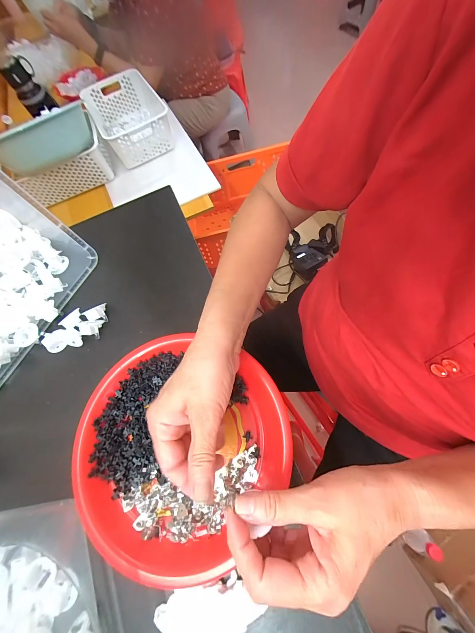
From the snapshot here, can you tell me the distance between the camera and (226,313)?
8.88 inches

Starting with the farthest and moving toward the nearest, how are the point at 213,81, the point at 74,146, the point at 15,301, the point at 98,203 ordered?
the point at 213,81 > the point at 98,203 > the point at 74,146 > the point at 15,301

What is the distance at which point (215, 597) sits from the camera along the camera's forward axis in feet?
0.756

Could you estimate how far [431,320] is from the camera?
21.4 centimetres

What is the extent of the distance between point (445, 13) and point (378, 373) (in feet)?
0.907

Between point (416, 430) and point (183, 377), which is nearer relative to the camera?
point (183, 377)

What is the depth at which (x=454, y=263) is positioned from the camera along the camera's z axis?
18.3 cm

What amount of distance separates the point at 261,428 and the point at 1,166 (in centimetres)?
92.6

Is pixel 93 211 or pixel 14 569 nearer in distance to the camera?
pixel 14 569

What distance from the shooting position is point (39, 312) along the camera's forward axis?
34.9 centimetres

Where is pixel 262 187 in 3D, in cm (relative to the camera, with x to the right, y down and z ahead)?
(3.0, -15.5, 30.5)

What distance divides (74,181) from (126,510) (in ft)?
2.912

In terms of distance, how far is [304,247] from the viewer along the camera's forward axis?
776mm

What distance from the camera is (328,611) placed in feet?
0.486

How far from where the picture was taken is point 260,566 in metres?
0.159

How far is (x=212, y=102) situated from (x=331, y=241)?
2.794 ft

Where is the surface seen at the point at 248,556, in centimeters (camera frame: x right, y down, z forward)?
(0.7, 15.5, 16.3)

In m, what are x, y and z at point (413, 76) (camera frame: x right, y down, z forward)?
(0.106, -0.145, 0.153)

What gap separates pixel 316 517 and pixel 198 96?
1449mm

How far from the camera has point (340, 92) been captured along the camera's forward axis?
0.654ft

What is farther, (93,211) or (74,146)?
(93,211)

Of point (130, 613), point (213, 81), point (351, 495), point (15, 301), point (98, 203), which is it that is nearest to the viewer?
point (351, 495)

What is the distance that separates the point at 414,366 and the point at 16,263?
0.536m
